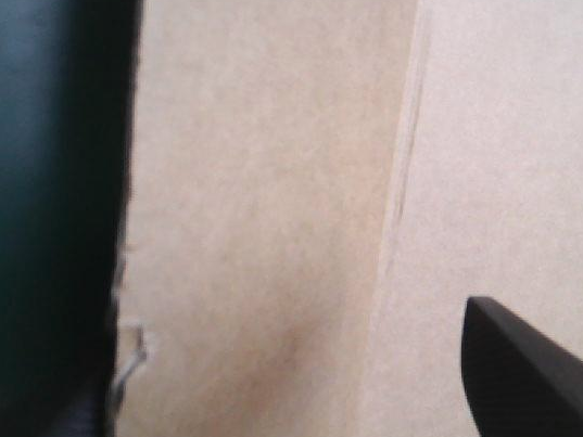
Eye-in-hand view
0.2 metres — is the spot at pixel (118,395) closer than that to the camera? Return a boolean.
true

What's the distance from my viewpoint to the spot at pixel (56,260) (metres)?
0.121 metres

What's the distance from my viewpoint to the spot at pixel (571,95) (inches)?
7.9 inches

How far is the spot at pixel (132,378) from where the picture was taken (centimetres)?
10.2 centimetres

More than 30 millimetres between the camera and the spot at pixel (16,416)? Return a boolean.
true

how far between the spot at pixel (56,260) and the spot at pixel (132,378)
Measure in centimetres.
3.5 centimetres

